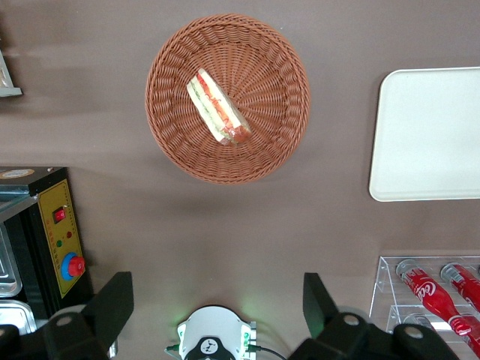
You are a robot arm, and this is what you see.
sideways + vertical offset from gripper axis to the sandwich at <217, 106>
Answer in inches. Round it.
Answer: 1 in to the left, 5 in up.
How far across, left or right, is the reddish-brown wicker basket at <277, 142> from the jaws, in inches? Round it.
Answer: 3 in to the right.
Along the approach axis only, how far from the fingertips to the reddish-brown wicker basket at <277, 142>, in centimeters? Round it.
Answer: 42 cm.
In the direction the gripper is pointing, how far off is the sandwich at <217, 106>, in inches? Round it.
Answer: 13 in.
